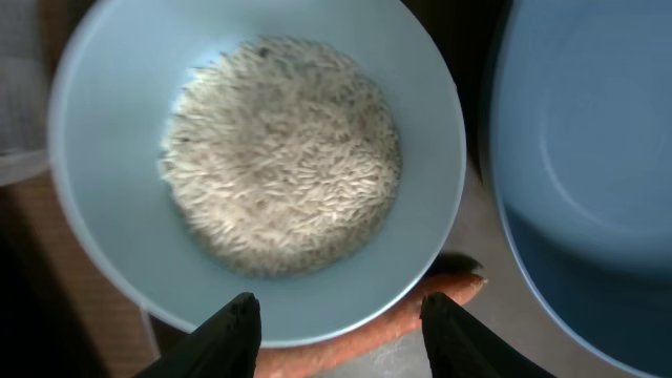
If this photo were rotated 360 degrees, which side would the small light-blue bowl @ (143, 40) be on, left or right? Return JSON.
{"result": "left"}
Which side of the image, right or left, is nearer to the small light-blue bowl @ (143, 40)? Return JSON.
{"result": "left"}
